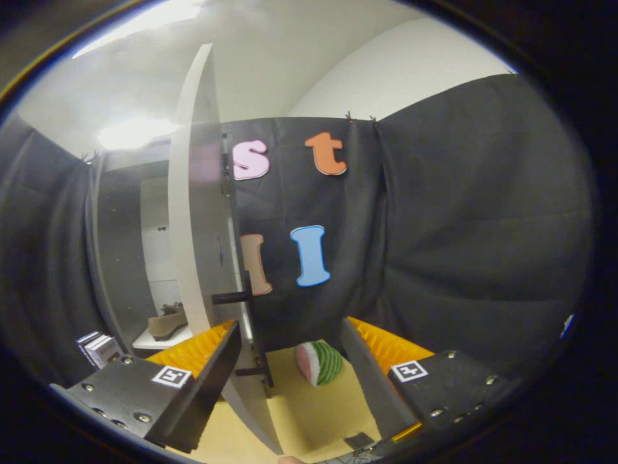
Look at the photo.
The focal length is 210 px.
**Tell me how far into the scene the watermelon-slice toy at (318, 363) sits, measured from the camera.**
around 24.9 inches

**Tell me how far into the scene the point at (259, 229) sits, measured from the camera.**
around 35.7 inches

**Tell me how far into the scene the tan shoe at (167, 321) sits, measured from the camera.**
around 17.0 inches

